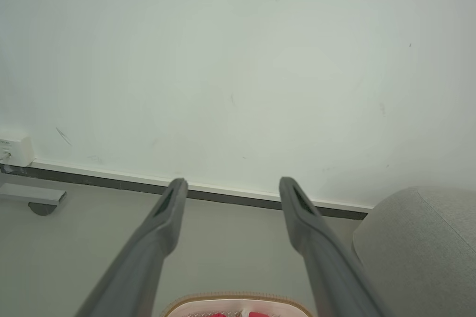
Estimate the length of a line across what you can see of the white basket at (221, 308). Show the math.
Physical span ≈ 25.7 cm
Edge pixels: (166, 308), (305, 308)
Span in pixels = 305 - 166 = 139 px
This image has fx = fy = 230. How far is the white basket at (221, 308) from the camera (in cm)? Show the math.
Depth = focal length · physical span / span in pixels = 230 · 25.7 / 139 = 42.5 cm
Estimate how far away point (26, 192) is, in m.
0.607
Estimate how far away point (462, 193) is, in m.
0.503
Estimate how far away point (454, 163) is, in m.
0.770
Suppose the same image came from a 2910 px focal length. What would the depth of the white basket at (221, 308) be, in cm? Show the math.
Depth = focal length · physical span / span in pixels = 2910 · 25.7 / 139 = 538.0 cm
